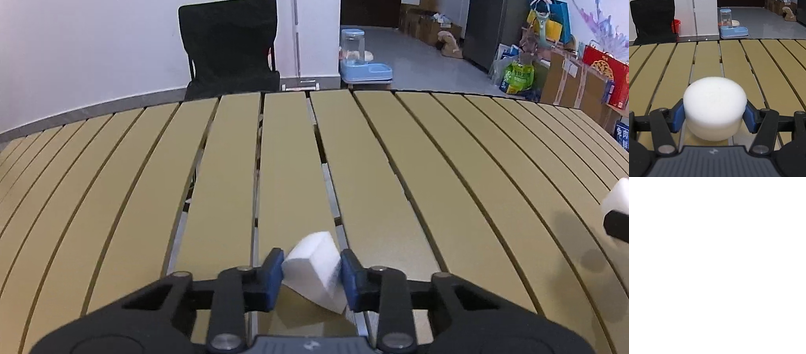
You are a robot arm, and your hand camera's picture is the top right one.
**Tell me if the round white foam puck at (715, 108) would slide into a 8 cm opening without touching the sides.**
yep

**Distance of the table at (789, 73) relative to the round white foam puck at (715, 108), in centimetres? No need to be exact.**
approximately 24 cm

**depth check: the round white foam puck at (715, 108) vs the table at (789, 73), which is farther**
the table

